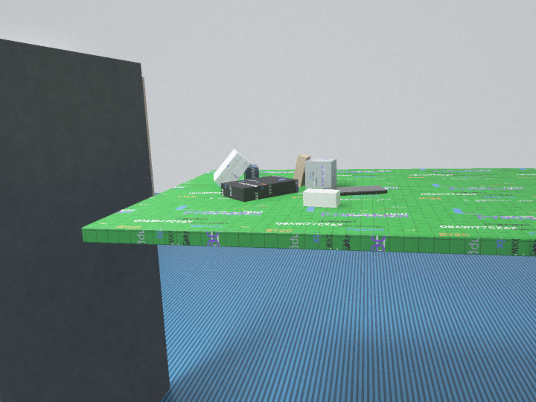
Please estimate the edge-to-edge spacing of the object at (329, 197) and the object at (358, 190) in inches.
3 in
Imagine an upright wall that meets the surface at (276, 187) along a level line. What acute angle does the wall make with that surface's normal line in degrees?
90 degrees
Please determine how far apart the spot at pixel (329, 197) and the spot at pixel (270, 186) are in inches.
7 in
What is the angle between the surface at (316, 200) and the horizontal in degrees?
90 degrees
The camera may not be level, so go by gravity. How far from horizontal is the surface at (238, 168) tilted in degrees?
90 degrees
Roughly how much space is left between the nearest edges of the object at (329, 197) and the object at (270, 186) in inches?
4 in
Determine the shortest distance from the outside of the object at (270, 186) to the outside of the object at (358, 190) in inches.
2 in
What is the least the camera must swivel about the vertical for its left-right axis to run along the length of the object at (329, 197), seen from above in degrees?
21 degrees
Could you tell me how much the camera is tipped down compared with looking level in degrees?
12 degrees
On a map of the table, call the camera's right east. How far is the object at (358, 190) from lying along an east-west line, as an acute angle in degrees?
4 degrees
